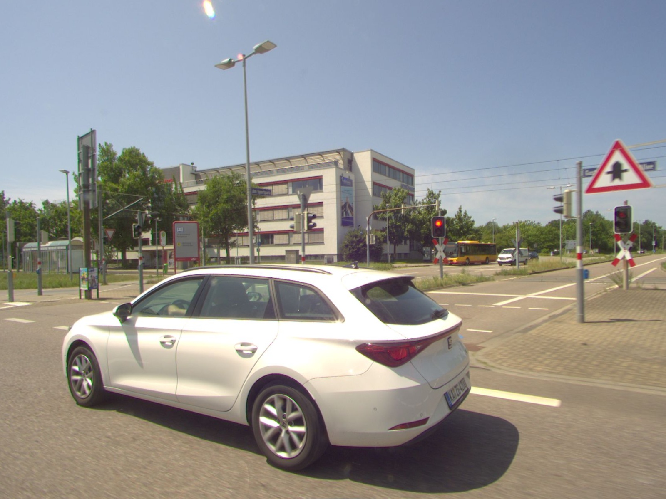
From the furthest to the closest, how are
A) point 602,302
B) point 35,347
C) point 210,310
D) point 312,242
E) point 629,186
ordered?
point 312,242
point 602,302
point 35,347
point 629,186
point 210,310

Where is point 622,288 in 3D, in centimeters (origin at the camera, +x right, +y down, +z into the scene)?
(1145, 150, 1596)

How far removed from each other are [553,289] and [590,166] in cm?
970

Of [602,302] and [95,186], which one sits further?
[95,186]

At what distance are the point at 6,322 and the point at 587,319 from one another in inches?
565

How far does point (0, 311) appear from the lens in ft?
43.3

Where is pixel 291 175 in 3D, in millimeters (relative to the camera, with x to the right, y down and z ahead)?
(-5357, -9349, 53913)

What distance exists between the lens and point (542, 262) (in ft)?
107

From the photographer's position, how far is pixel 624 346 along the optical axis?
6.73m

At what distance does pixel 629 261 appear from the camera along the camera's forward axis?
15100mm

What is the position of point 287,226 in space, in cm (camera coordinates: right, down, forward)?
(-609, -294, 5431)

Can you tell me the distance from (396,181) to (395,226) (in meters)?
13.5

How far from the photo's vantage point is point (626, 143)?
583 cm

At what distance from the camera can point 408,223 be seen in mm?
51664

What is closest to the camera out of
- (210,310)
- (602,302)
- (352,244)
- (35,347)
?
(210,310)

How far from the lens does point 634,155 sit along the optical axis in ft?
18.7

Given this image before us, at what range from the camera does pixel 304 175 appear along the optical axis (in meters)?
52.9

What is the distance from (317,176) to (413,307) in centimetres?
5017

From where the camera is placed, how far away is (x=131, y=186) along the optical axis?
1965 inches

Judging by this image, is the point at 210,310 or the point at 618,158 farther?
the point at 618,158

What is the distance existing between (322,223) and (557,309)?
4125cm

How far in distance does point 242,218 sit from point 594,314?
123 ft
